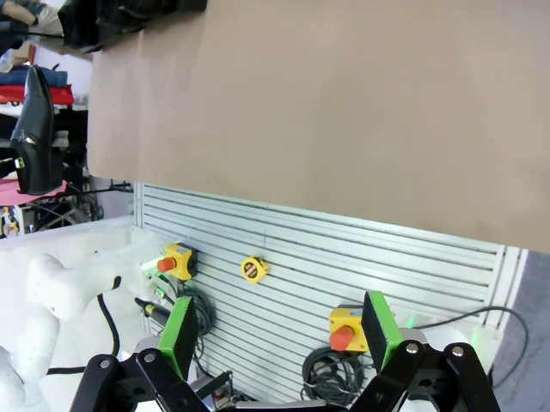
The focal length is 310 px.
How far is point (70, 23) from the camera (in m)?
0.564
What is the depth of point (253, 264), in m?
0.707
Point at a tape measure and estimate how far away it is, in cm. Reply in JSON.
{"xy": [254, 268], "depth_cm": 70.1}
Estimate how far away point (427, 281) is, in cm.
51.3
